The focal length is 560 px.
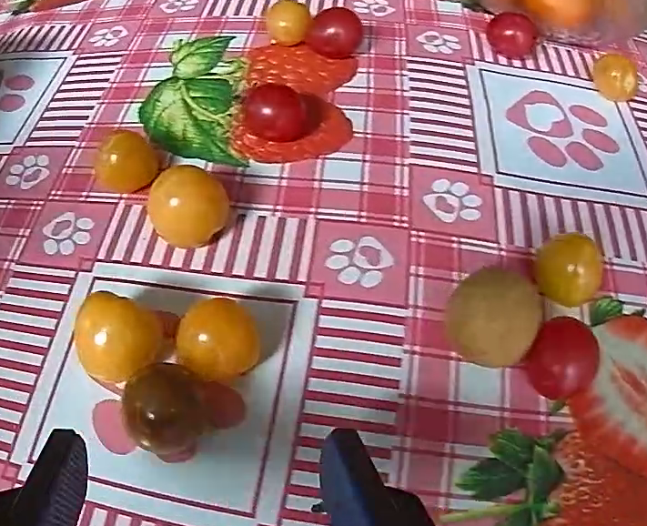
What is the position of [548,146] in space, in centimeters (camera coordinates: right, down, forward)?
(8.8, -4.5, 20.0)

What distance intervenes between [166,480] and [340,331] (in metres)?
0.06

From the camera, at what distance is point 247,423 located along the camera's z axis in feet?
0.46

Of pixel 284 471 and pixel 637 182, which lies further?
pixel 637 182

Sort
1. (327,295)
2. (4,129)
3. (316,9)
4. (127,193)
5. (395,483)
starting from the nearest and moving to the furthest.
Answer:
(395,483) < (327,295) < (127,193) < (4,129) < (316,9)

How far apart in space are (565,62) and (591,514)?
19.2cm

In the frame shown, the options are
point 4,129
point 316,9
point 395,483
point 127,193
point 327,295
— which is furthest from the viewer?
point 316,9

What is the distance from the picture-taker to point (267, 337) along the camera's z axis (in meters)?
0.15

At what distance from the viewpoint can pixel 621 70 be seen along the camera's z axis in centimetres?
20.5

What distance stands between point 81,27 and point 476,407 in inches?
10.09

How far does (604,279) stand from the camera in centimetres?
16.6

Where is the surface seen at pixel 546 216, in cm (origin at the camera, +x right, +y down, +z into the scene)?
(7.7, -1.7, 18.1)

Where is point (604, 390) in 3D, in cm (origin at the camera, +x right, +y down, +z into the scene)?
(8.3, 3.4, 14.5)

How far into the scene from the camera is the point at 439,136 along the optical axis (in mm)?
200

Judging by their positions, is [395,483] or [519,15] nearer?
[395,483]

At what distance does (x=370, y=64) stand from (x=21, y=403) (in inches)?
7.27

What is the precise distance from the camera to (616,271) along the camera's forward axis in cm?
16.8

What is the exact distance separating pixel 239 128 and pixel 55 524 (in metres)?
0.15

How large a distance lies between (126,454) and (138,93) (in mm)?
151

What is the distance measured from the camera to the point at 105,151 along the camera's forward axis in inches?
6.84

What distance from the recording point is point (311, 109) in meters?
0.21

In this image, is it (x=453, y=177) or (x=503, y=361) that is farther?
(x=453, y=177)

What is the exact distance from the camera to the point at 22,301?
161 mm
